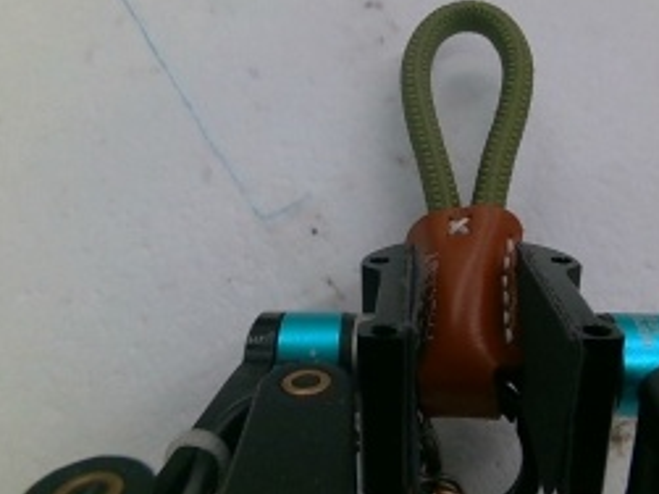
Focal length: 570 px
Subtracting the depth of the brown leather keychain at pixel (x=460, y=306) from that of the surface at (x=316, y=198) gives 2 in.
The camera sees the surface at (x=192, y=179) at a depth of 6 in.
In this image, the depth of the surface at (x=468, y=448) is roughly 4 in.
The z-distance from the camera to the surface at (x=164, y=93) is 6 in.
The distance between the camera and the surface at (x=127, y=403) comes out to 5 in.
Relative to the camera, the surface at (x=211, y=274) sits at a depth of 5 in.
